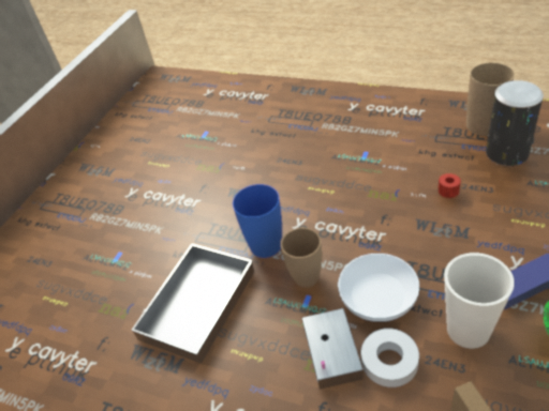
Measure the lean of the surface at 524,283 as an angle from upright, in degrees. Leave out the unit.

90

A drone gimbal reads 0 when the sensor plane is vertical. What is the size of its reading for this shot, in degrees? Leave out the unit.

44

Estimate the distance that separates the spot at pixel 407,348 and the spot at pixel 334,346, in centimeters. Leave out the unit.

8.8

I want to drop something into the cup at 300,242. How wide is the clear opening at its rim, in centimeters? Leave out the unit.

5.0

